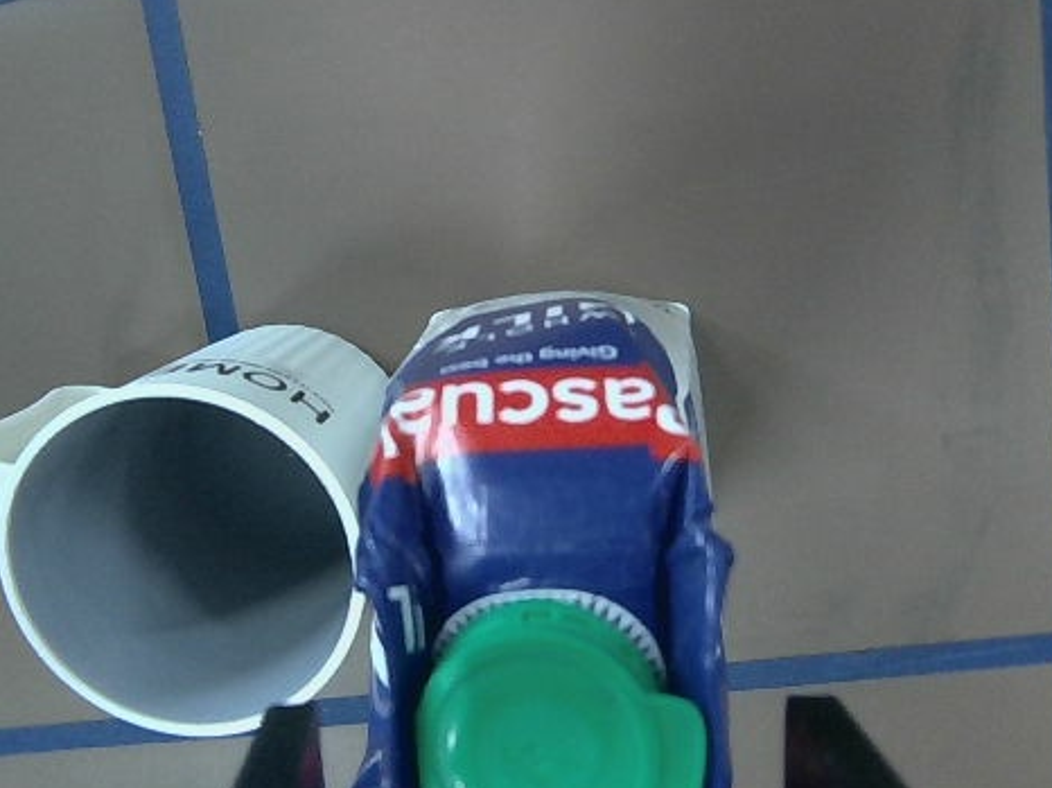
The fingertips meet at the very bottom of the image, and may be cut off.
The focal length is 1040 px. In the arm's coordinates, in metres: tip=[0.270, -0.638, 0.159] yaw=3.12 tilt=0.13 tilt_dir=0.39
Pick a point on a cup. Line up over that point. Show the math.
Cup: pixel (168, 513)
Where the gripper would land: (551, 753)
Offset right in the image ≈ -0.118 m
Offset up in the image ≈ -0.005 m, after correcting for the viewing angle (in raw pixels, the point is above the landing spot)
Image right, in the arm's axes = (cos(yaw), sin(yaw)) = (cos(3.12), sin(3.12)) = (-1.000, 0.022)
Image up, in the arm's axes = (-sin(yaw), cos(yaw)) = (-0.022, -1.000)
Move = offset right × image right + offset up × image up = -0.118 × (-1.000, 0.022) + (-0.005) × (-0.022, -1.000) = (0.118, 0.002) m
Goal = tip + move = (0.270, -0.638) + (0.118, 0.002) = (0.388, -0.636) m
Length of the move = √(0.118² + 0.002²) = 0.118 m
Lined up to begin with (within 0.02 m)? 0.118 ≥ 0.02, so no
